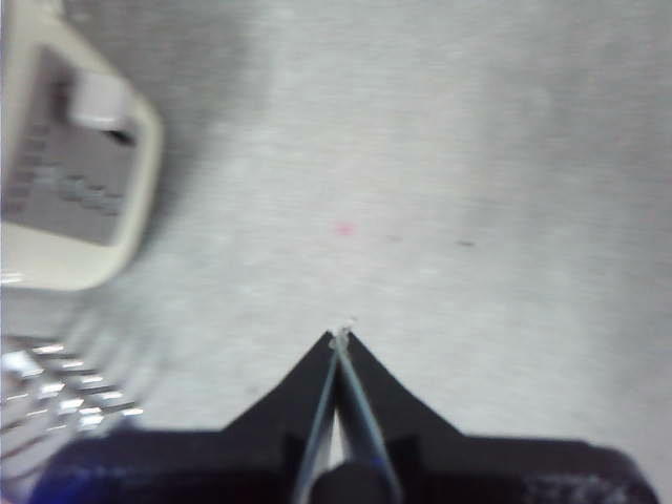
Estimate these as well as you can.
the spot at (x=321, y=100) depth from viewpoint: 36 centimetres.
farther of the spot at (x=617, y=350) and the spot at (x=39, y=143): The spot at (x=617, y=350).
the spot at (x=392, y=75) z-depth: 37 centimetres.
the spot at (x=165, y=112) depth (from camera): 37 centimetres.
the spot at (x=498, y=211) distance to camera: 35 centimetres.
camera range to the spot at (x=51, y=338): 35 centimetres.
